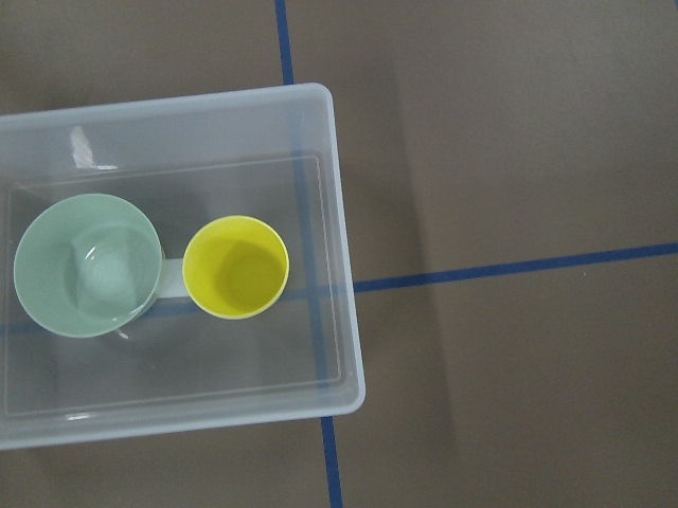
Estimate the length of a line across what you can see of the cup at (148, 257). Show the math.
Actual size ≈ 22.1 cm
Edge pixels: (14, 274), (282, 241)
Size in pixels = sqrt((282 - 14)^2 + (274 - 241)^2) = 270 px
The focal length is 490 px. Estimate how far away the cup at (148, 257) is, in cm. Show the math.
Depth = focal length * actual size / size in pixels = 490 * 22.1 / 270 = 40.1 cm
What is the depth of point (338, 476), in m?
0.409
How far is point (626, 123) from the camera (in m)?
0.469
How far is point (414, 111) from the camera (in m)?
0.470
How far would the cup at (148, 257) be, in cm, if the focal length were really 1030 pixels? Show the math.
Depth = focal length * actual size / size in pixels = 1030 * 22.1 / 270 = 84.3 cm
